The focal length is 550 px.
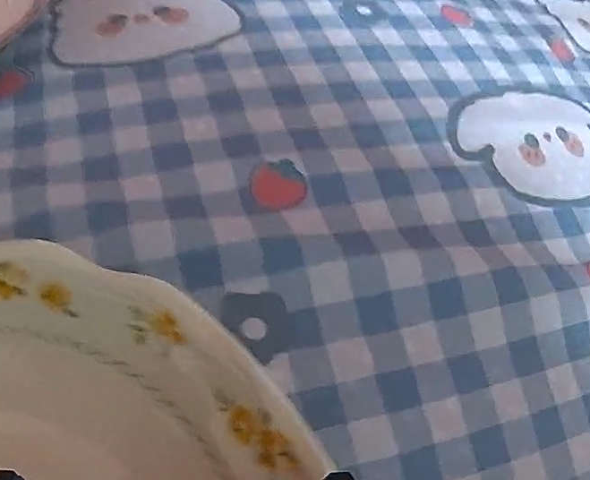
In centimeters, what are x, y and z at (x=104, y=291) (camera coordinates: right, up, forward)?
(-5.4, -1.4, 15.0)

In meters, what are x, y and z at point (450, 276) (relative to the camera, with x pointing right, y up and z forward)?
(0.061, -0.012, 0.208)

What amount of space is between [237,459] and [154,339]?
4.1cm

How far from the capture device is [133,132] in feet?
0.743

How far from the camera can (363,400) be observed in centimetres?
18.0

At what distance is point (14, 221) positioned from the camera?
19.0 centimetres

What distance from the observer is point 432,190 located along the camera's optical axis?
0.770 feet

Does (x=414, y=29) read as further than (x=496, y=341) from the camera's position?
Yes

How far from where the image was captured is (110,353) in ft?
0.497

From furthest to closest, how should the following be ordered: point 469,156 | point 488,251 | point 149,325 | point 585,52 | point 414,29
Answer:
point 585,52 → point 414,29 → point 469,156 → point 488,251 → point 149,325

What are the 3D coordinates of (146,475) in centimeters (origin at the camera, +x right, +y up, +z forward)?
(-4.1, -6.7, 14.3)

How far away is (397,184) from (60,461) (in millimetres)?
169

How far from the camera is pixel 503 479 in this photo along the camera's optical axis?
0.570 feet

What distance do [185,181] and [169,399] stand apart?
9.6 centimetres

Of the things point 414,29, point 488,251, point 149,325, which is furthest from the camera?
point 414,29

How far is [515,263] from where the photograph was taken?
8.56 inches

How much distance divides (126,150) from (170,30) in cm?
8.7

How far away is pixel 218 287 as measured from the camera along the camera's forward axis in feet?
0.626

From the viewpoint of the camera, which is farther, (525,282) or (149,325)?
(525,282)

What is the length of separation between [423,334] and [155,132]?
13.5 cm

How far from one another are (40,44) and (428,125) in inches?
7.75

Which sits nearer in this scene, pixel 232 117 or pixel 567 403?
pixel 567 403

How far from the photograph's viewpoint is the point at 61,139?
220 mm
